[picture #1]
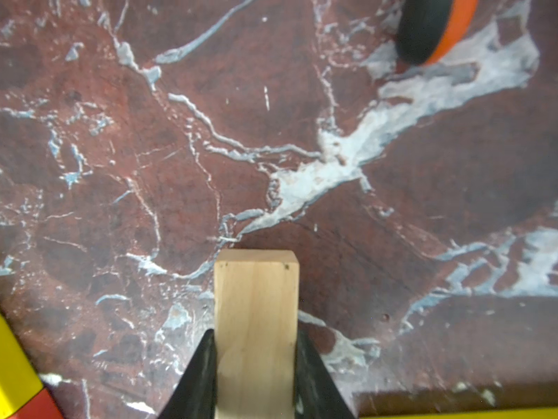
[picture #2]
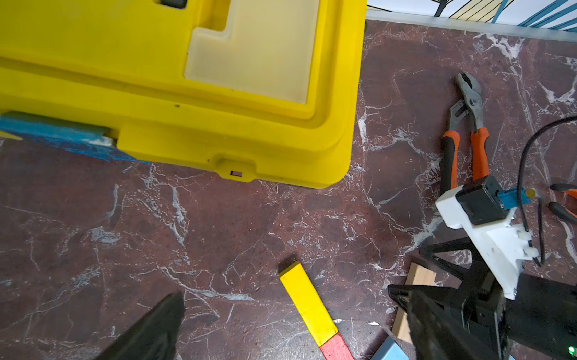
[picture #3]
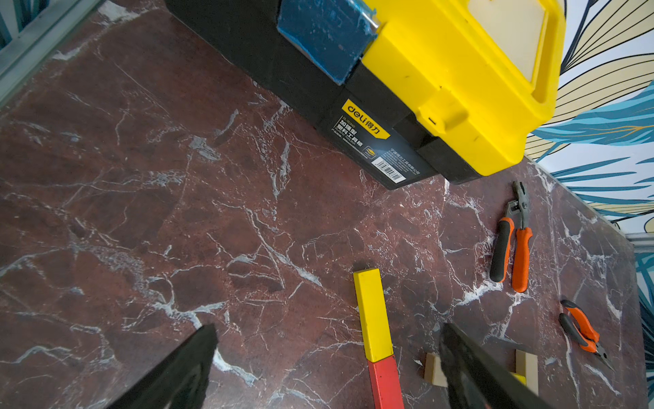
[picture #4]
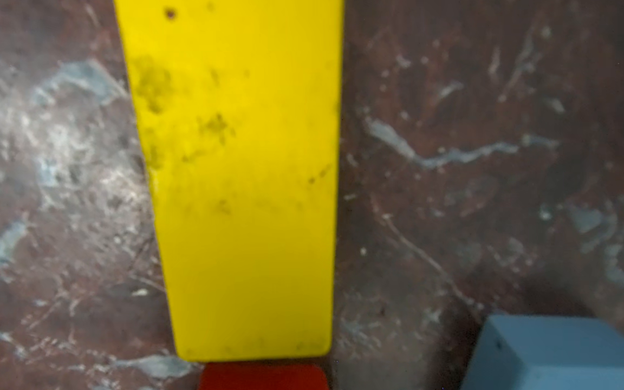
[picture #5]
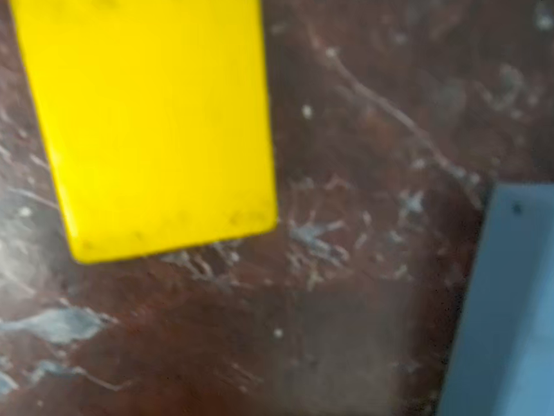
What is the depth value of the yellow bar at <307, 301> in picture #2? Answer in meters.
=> 0.283 m
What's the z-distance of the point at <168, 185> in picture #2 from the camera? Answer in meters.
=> 0.288 m
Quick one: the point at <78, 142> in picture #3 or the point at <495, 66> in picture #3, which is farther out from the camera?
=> the point at <78, 142> in picture #3
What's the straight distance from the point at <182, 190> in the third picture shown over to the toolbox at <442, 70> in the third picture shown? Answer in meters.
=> 0.242 m
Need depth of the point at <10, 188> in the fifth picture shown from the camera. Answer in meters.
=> 0.066 m
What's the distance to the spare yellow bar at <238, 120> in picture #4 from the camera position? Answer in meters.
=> 0.052 m
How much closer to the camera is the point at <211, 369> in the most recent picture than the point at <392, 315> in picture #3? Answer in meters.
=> 0.205 m
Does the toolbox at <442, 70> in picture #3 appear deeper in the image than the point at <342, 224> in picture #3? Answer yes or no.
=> no
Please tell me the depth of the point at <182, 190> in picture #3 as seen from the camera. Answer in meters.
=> 0.224 m
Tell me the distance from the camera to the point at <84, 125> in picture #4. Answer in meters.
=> 0.063 m
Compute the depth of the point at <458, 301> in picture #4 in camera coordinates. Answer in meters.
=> 0.090 m
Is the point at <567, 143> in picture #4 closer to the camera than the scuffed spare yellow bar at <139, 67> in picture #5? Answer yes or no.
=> no
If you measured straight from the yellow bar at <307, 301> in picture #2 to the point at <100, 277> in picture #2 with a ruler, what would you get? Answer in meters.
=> 0.240 m
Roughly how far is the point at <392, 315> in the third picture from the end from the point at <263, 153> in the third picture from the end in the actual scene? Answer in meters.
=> 0.242 m
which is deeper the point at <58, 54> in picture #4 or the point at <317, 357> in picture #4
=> the point at <317, 357> in picture #4
